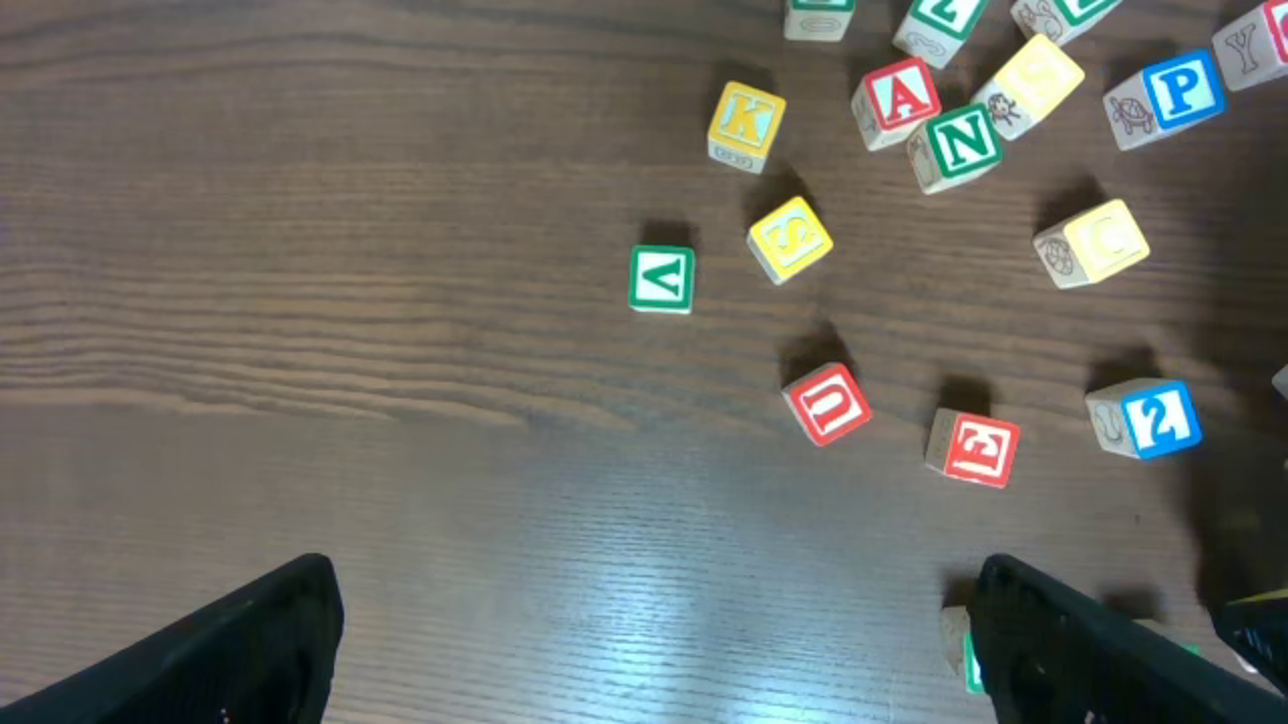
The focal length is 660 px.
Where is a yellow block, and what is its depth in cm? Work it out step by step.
Position in the image: (1039, 77)
Edges: (1017, 99), (1064, 52)
Apparent span = √((1064 - 1017)² + (99 - 52)²) = 66 px
Real span ≈ 3.0 cm
Depth = focal length · real span / apparent span = 660 · 3.0 / 66 = 30.0 cm
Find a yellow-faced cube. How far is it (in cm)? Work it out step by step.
Position in the image: (749, 111)
Edges: (716, 116), (774, 138)
Apparent span = √((774 - 716)² + (138 - 116)²) = 62 px
Real span ≈ 3.0 cm
Depth = focal length · real span / apparent span = 660 · 3.0 / 62 = 31.9 cm
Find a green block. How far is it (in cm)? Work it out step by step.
Position in the image: (665, 264)
Edges: (660, 310), (665, 248)
Apparent span = √((665 - 660)² + (310 - 248)²) = 62 px
Real span ≈ 3.0 cm
Depth = focal length · real span / apparent span = 660 · 3.0 / 62 = 31.9 cm
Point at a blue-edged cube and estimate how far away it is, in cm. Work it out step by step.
Position in the image: (1148, 425)
Edges: (1133, 381), (1156, 456)
Apparent span = √((1156 - 1133)² + (456 - 381)²) = 78 px
Real span ≈ 3.5 cm
Depth = focal length · real span / apparent span = 660 · 3.5 / 78 = 29.6 cm
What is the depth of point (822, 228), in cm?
31.1
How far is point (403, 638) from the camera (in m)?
0.363
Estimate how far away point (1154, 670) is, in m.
0.061
